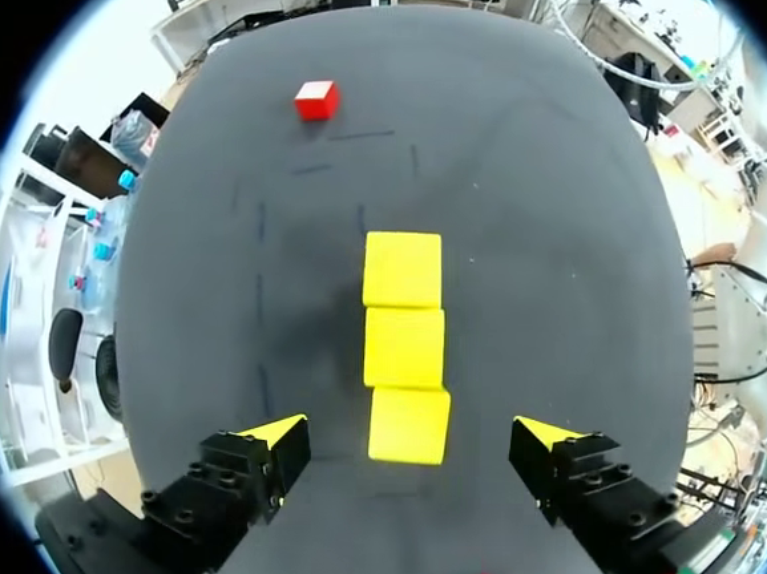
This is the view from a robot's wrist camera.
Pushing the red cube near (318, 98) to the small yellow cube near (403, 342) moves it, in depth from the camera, closer
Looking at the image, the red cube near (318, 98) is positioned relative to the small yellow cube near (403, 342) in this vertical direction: up.
